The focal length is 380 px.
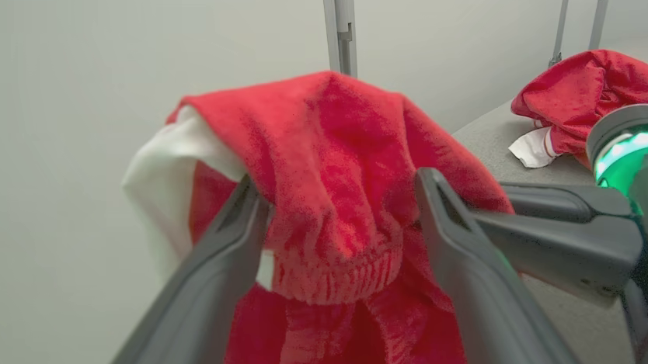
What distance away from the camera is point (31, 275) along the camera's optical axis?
1.616 feet

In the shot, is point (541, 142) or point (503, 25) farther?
point (503, 25)

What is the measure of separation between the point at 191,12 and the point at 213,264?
51.1 centimetres

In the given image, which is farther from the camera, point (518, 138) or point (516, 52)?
point (516, 52)

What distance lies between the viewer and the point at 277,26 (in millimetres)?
591

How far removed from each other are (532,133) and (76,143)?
0.57 m

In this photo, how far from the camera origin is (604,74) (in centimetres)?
40.7

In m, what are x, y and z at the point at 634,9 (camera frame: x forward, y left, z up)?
(1.158, -1.062, 0.589)

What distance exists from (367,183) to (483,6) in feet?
3.46

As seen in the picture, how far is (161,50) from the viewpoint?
49.6 cm

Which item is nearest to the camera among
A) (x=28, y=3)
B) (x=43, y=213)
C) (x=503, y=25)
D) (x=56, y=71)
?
(x=28, y=3)

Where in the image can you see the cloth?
(332, 195)

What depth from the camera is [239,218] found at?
0.09 meters

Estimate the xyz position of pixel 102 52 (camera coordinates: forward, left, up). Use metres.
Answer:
(0.455, 0.262, 0.155)

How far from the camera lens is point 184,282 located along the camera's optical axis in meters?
0.07

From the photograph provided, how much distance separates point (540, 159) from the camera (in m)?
0.46

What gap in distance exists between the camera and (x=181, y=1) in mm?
489

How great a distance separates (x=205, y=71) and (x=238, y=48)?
61 mm
